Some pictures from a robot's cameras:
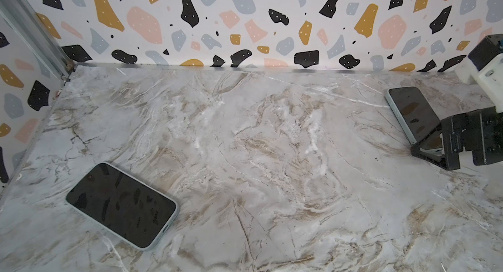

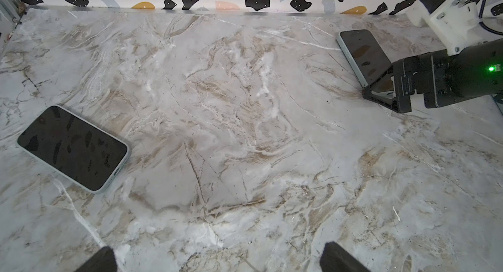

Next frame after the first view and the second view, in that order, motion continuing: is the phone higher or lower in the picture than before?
higher
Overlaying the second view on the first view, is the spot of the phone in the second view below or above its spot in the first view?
above
